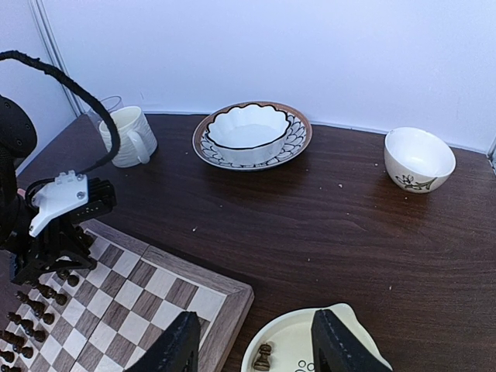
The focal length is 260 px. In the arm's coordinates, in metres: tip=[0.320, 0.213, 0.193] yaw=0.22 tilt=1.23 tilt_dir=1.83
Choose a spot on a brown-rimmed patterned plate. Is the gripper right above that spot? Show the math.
Brown-rimmed patterned plate: at (297, 141)
Going straight down, the gripper lands at: (277, 370)
Gap right in the picture ≈ 0.055 m
Gap up in the picture ≈ 0.327 m
Picture right, in the arm's axes = (cos(yaw), sin(yaw)) = (cos(0.22), sin(0.22)) = (0.976, 0.218)
Picture up, in the arm's axes = (-sin(yaw), cos(yaw)) = (-0.218, 0.976)
Move = gap right * picture right + gap up * picture up = 0.055 * (0.976, 0.218) + 0.327 * (-0.218, 0.976) = (-0.018, 0.331) m
New position = tip + move = (0.320, 0.213) + (-0.018, 0.331) = (0.302, 0.544) m
Length of the move = sqrt((-0.018)^2 + 0.331^2) = 0.331 m
Lined up (within 0.02 m)? 0.331 >= 0.02, so no
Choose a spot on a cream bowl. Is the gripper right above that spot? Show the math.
Cream bowl: at (421, 162)
Going straight down, the gripper lands at: (277, 370)
Gap right in the picture ≈ 0.259 m
Gap up in the picture ≈ 0.265 m
Picture right, in the arm's axes = (cos(yaw), sin(yaw)) = (cos(0.22), sin(0.22)) = (0.976, 0.218)
Picture up, in the arm's axes = (-sin(yaw), cos(yaw)) = (-0.218, 0.976)
Move = gap right * picture right + gap up * picture up = 0.259 * (0.976, 0.218) + 0.265 * (-0.218, 0.976) = (0.195, 0.315) m
New position = tip + move = (0.320, 0.213) + (0.195, 0.315) = (0.515, 0.528) m
Length of the move = sqrt(0.195^2 + 0.315^2) = 0.370 m
Lined up (within 0.02 m)? 0.370 >= 0.02, so no
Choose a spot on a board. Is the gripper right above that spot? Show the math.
Board: at (125, 301)
Going straight down, the gripper lands at: (277, 370)
Gap right in the picture ≈ -0.168 m
Gap up in the picture ≈ 0.064 m
Picture right, in the arm's axes = (cos(yaw), sin(yaw)) = (cos(0.22), sin(0.22)) = (0.976, 0.218)
Picture up, in the arm's axes = (-sin(yaw), cos(yaw)) = (-0.218, 0.976)
Move = gap right * picture right + gap up * picture up = -0.168 * (0.976, 0.218) + 0.064 * (-0.218, 0.976) = (-0.178, 0.026) m
New position = tip + move = (0.320, 0.213) + (-0.178, 0.026) = (0.142, 0.239) m
Length of the move = sqrt((-0.178)^2 + 0.026^2) = 0.180 m
Lined up (within 0.02 m)? 0.180 >= 0.02, so no
